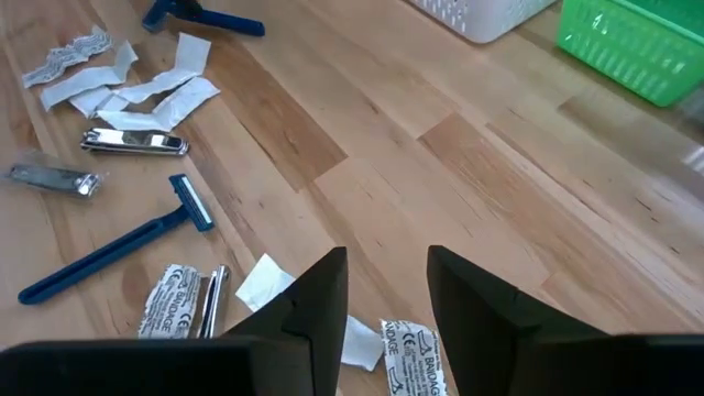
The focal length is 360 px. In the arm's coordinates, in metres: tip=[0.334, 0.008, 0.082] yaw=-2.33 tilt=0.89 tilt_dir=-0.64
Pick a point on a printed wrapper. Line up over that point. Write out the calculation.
Printed wrapper: at (409, 347)
Where the gripper would land: (403, 319)
Offset right in the image: about 0.002 m
Offset up in the image: about -0.015 m
Image right, in the arm's axes = (cos(yaw), sin(yaw)) = (cos(-2.33), sin(-2.33)) = (-0.688, -0.725)
Image up, in the arm's axes = (-sin(yaw), cos(yaw)) = (0.725, -0.688)
Move = offset right * image right + offset up * image up = 0.002 * (-0.688, -0.725) + (-0.015) * (0.725, -0.688) = (-0.012, 0.009) m
Goal = tip + move = (0.334, 0.008) + (-0.012, 0.009) = (0.322, 0.017) m
Distance to move = sqrt((-0.012)^2 + 0.009^2) = 0.015 m
Lined up to begin with (within 0.02 m)? 0.015 < 0.02, so yes
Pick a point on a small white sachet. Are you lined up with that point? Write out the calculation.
Small white sachet: at (261, 283)
Where the gripper would land: (403, 319)
Offset right in the image: about -0.078 m
Offset up in the image: about 0.020 m
Image right, in the arm's axes = (cos(yaw), sin(yaw)) = (cos(-2.33), sin(-2.33)) = (-0.688, -0.725)
Image up, in the arm's axes = (-sin(yaw), cos(yaw)) = (0.725, -0.688)
Move = offset right * image right + offset up * image up = -0.078 * (-0.688, -0.725) + 0.020 * (0.725, -0.688) = (0.068, 0.043) m
Goal = tip + move = (0.334, 0.008) + (0.068, 0.043) = (0.402, 0.051) m
Distance to move = sqrt(0.068^2 + 0.043^2) = 0.080 m
Lined up (within 0.02 m)? 0.080 >= 0.02, so no
